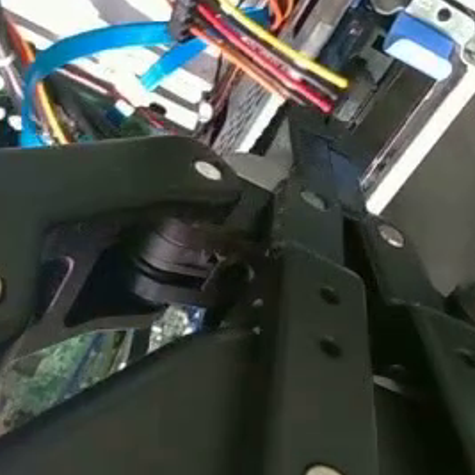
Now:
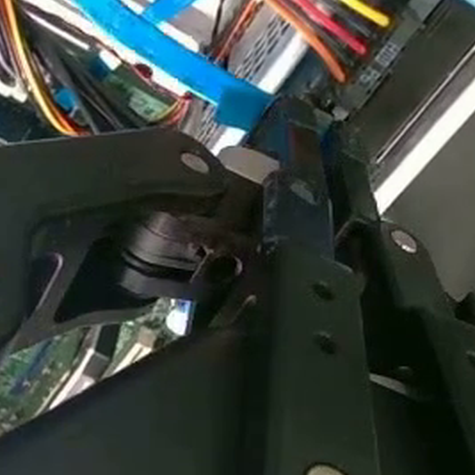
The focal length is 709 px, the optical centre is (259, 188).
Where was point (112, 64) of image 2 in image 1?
[128, 112]
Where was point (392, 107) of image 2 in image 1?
[359, 150]
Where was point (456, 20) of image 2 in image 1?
[405, 79]
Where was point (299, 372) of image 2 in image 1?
on the gripper
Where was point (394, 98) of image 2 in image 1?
[360, 143]
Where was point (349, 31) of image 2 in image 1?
[316, 93]
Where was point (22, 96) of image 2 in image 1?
[50, 141]
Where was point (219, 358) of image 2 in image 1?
on the gripper
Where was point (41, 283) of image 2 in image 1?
on the gripper
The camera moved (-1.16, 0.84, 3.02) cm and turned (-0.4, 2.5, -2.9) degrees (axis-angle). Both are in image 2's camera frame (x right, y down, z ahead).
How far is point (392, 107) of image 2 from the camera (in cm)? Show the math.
Match in image 1: (359, 150)
Lens distortion: small
Without the rotation = (359, 150) rotated by (0.4, -2.5, 2.9) degrees = (330, 150)
Parallax in x = 330 − 392 = -62 px
Pixels from centre = 330 − 259 = 71 px
Depth = (focal length × move right − pixels from centre × move ahead) / parallax = (709 × (-1.16) − 71 × 3.02) / (-62) = (-822.44 − 214.42) / (-62) = -1036.86 / (-62) = 16.7 cm
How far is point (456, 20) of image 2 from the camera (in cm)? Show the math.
Match in image 1: (405, 79)
Lens distortion: small
Without the rotation = (405, 79) rotated by (0.4, -2.5, 2.9) degrees = (379, 82)
Parallax in x = 379 − 456 = -77 px
Pixels from centre = 379 − 259 = 120 px
Depth = (focal length × move right − pixels from centre × move ahead) / parallax = (709 × (-1.16) − 120 × 3.02) / (-77) = (-822.44 − 362.4) / (-77) = -1184.84 / (-77) = 15.4 cm
